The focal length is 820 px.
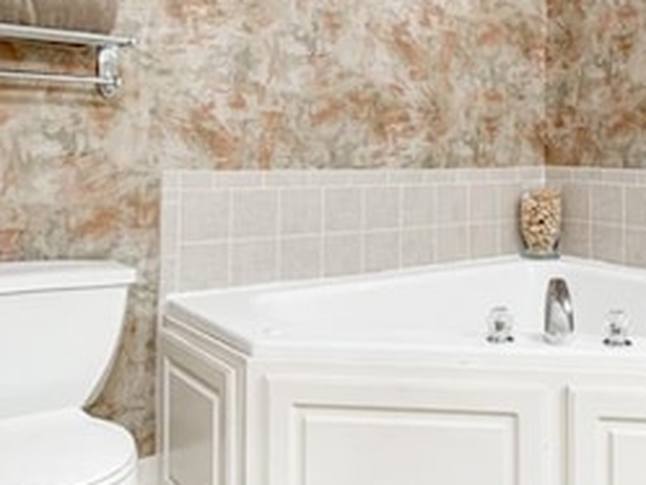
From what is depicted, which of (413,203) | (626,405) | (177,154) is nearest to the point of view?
(626,405)

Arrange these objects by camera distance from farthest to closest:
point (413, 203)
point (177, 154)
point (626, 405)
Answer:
point (413, 203) → point (177, 154) → point (626, 405)

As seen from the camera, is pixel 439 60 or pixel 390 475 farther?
pixel 439 60

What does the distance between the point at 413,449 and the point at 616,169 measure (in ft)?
5.18

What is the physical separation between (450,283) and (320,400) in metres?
1.03

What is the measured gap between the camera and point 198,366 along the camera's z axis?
2345 millimetres

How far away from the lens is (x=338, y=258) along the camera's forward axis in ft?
9.51

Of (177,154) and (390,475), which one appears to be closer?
(390,475)

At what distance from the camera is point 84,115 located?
243 cm

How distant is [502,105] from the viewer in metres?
3.24

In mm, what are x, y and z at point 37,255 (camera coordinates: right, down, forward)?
(-767, 19, 2403)

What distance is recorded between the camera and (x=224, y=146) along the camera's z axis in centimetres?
267

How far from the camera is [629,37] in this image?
2942 millimetres

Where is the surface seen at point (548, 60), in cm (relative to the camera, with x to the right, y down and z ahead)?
(97, -77, 333)

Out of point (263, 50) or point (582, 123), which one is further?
point (582, 123)

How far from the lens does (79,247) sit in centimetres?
247

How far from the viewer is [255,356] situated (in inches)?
81.9

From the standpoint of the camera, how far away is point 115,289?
7.35 feet

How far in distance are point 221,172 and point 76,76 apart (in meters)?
0.53

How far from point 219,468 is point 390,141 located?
4.29 feet

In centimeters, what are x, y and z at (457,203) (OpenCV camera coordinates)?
(53, -16, 315)

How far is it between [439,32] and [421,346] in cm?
152

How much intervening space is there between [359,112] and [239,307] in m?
0.87
